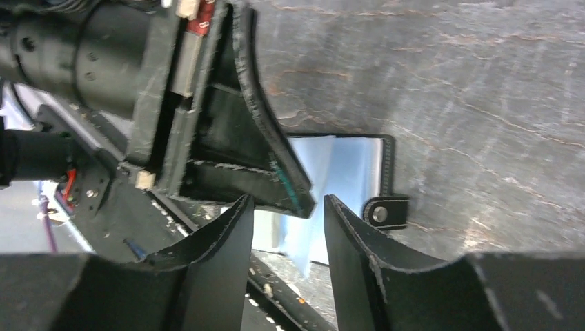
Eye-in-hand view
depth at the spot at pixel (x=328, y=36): 9in.
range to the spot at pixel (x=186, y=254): 3in.
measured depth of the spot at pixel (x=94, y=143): 15in.
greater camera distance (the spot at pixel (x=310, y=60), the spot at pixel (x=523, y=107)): The spot at pixel (x=310, y=60).
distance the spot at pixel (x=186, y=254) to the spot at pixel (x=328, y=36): 8in.
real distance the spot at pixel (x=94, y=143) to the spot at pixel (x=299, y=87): 12in.
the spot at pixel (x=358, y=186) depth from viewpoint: 9in.
